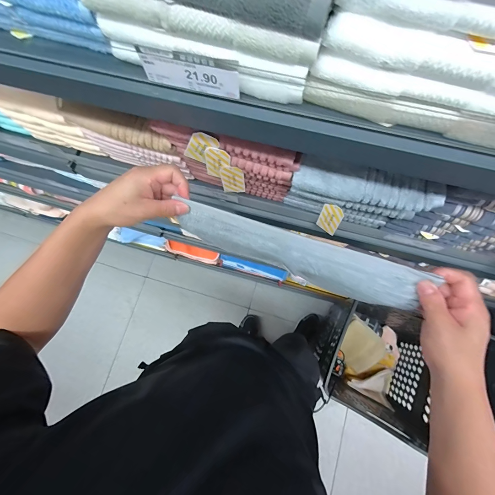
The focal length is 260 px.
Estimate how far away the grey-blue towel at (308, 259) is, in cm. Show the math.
Edges: (173, 198), (442, 280)
Real span ≈ 36.7 cm
Apparent span = sqrt((442 - 173)^2 + (280 - 198)^2) = 281 px
Distance from the camera = focal length * real span / apparent span = 260 * 36.7 / 281 = 34.0 cm
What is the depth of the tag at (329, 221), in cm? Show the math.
Edges: (337, 205), (323, 230)
Real span ≈ 5.1 cm
Apparent span = sqrt((337 - 323)^2 + (230 - 205)^2) = 29 px
Distance from the camera = focal length * real span / apparent span = 260 * 5.1 / 29 = 45.7 cm
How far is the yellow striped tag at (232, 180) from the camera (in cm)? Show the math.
Edges: (229, 165), (229, 192)
Real span ≈ 4.5 cm
Apparent span = 192 - 165 = 27 px
Distance from the camera = focal length * real span / apparent span = 260 * 4.5 / 27 = 43.3 cm
